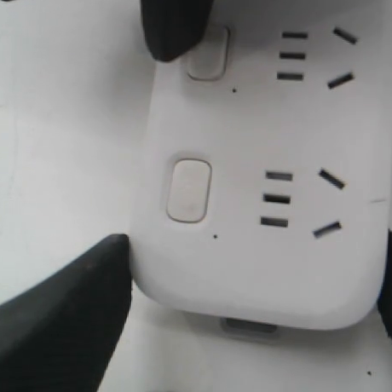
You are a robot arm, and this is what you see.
wrist image vertical delta from the tool axis to the power strip seen at column 263, row 257 (m; count up as positive): 0.013
lens-to-power strip seen at column 263, row 257 distance (m): 0.107
